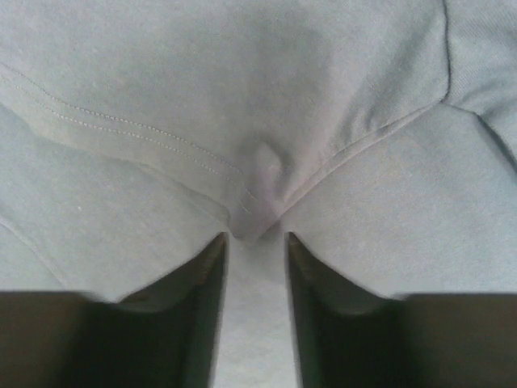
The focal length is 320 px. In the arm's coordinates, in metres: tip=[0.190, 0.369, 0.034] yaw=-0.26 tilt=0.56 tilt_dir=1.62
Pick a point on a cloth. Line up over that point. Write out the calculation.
Cloth: pixel (350, 124)
Going straight down, the gripper lands at: (262, 223)
Offset right in the picture ≈ 0.040 m
Offset up in the picture ≈ 0.052 m
Picture right, in the arm's axes = (cos(yaw), sin(yaw)) = (cos(-0.26), sin(-0.26)) = (0.966, -0.257)
Picture up, in the arm's axes = (-sin(yaw), cos(yaw)) = (0.257, 0.966)
Move = offset right * picture right + offset up * picture up = 0.040 * (0.966, -0.257) + 0.052 * (0.257, 0.966) = (0.052, 0.040) m
New position = tip + move = (0.190, 0.369) + (0.052, 0.040) = (0.242, 0.409) m
Distance to move = sqrt(0.052^2 + 0.040^2) = 0.066 m
Already lined up (within 0.02 m)? 0.066 >= 0.02, so no
